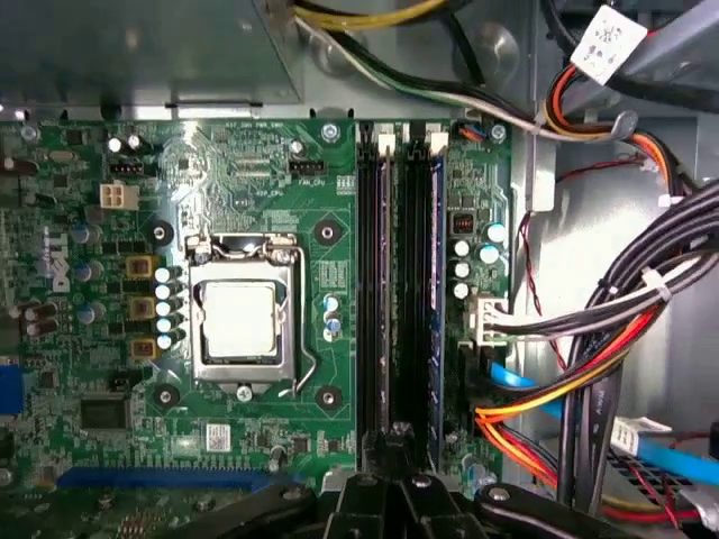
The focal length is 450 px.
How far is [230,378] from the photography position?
7.86 inches

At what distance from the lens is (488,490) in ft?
0.34

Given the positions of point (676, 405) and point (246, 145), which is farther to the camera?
point (676, 405)

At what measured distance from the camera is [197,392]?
205mm

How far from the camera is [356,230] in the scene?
19.6cm

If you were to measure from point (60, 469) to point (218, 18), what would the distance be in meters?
0.21

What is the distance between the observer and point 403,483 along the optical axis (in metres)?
0.11

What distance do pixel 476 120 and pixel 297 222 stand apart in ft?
0.29

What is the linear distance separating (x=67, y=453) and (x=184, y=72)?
180 millimetres

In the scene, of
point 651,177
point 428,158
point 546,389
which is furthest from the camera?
point 651,177

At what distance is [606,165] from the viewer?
0.20 meters

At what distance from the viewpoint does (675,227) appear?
0.14 m

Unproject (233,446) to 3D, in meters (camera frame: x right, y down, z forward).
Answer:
(-0.058, 0.080, 0.206)

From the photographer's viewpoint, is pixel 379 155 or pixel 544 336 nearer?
pixel 544 336

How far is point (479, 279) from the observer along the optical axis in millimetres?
194

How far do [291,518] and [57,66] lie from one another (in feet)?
0.55

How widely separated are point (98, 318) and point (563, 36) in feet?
0.70

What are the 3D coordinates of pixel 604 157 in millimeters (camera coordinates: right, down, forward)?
(115, -55, 205)

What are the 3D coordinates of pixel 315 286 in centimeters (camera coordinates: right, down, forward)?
(-1.9, 0.5, 20.0)

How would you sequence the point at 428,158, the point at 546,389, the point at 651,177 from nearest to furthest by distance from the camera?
the point at 546,389 < the point at 428,158 < the point at 651,177

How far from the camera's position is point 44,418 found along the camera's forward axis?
0.21m

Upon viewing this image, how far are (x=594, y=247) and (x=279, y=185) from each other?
15.1cm

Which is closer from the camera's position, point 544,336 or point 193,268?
point 544,336
